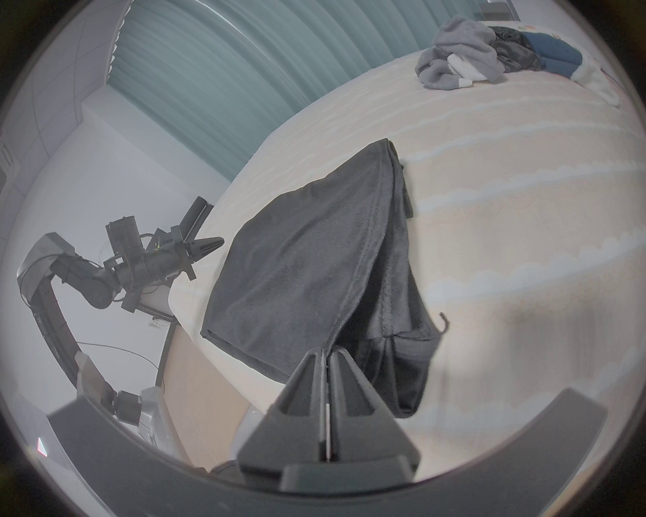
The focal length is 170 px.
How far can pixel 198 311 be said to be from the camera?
12.56 inches

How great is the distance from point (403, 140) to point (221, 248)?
448mm

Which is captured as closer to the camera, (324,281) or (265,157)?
(324,281)

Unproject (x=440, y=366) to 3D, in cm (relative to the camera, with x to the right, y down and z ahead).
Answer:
(6.6, 6.0, 7.7)

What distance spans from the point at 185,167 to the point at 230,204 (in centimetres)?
209.6

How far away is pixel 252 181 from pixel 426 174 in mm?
581

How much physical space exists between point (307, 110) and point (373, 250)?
1116mm

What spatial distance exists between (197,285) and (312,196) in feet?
1.288

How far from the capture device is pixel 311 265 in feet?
0.525

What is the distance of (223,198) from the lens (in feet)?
2.612

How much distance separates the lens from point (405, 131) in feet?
0.635

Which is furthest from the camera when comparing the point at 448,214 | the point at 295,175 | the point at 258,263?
the point at 295,175

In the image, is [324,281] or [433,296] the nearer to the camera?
[433,296]

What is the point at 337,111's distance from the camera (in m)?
0.422

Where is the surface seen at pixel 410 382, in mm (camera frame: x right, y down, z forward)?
(50, 69, 79)

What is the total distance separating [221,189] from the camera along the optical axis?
217.1 centimetres

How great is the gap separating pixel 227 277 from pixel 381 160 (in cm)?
26.8

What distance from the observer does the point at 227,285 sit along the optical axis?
0.249 meters

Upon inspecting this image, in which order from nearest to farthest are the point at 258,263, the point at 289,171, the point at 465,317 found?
the point at 465,317 → the point at 258,263 → the point at 289,171

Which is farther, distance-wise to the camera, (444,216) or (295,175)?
(295,175)

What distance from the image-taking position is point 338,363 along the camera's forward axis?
2.94 inches

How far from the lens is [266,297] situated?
0.176 meters

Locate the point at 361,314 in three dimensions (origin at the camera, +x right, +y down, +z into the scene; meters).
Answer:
(0.026, 0.037, 0.113)
